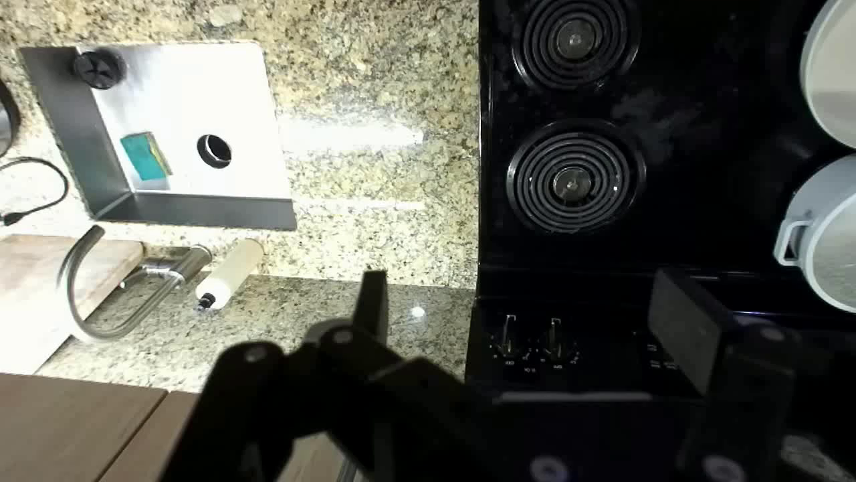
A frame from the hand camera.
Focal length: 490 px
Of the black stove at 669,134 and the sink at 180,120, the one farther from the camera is the sink.
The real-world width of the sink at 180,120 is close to 43.7 centimeters.
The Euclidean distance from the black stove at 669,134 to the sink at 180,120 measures 88.0 centimeters.
